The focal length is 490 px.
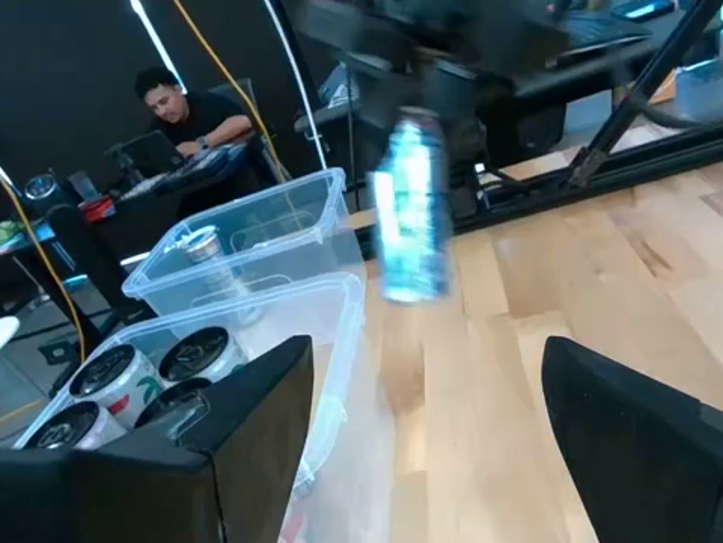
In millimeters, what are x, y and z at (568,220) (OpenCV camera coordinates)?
(258, -63, 602)

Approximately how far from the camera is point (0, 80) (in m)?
3.007

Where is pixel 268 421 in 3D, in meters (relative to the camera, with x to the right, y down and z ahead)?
(-0.015, 0.024, 0.078)

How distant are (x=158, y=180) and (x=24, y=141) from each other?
1.678m

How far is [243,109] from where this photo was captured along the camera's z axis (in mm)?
2722

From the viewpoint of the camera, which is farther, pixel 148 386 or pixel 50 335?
pixel 50 335

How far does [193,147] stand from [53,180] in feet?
2.350

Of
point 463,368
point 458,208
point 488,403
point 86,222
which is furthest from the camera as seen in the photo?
point 86,222

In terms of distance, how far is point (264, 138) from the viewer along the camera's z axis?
8.858 feet

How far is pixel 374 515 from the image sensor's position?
1.203ft

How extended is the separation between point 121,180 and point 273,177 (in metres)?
0.767

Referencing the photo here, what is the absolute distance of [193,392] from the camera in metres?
0.294

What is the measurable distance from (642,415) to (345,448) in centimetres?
30.0

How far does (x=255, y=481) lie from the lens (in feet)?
0.242

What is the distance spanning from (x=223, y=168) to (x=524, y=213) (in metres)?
1.716

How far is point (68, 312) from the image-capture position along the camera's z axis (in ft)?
9.441

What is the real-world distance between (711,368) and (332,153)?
0.815 meters

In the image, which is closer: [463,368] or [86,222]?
[463,368]

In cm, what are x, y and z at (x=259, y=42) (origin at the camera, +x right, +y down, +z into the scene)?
(-58.2, -130.8, 280.6)

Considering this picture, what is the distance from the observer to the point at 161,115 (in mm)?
2643

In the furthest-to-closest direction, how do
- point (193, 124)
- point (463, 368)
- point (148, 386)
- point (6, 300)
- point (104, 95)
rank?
1. point (6, 300)
2. point (104, 95)
3. point (193, 124)
4. point (463, 368)
5. point (148, 386)

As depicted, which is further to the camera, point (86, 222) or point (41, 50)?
point (41, 50)

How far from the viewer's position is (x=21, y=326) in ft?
11.351
